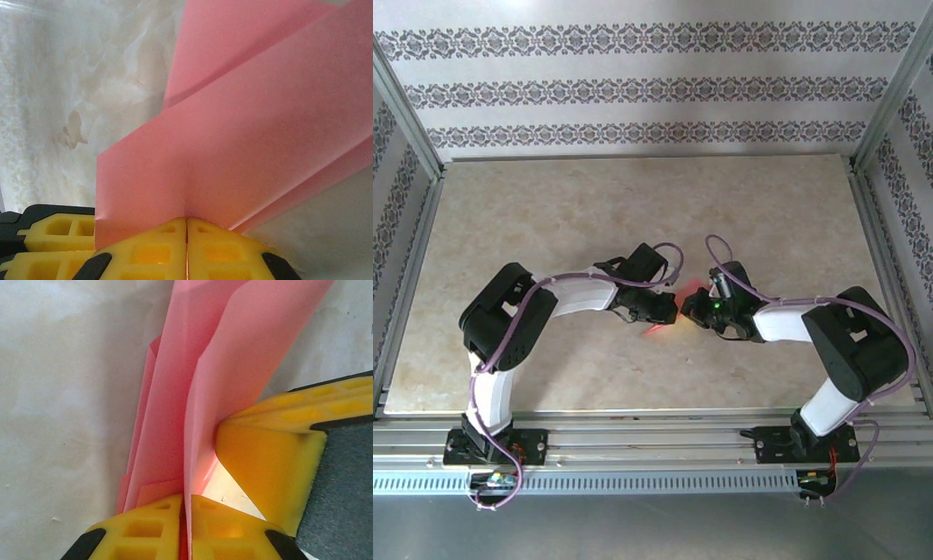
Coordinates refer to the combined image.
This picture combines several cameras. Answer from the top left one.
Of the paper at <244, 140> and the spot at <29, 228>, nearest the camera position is the paper at <244, 140>.
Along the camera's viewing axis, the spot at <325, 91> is 0.056 metres out.
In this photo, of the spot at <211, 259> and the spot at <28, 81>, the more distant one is the spot at <28, 81>.
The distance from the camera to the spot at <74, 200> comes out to 0.200 metres.
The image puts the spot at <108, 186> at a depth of 0.095 metres.
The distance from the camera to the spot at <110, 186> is 0.095 metres.
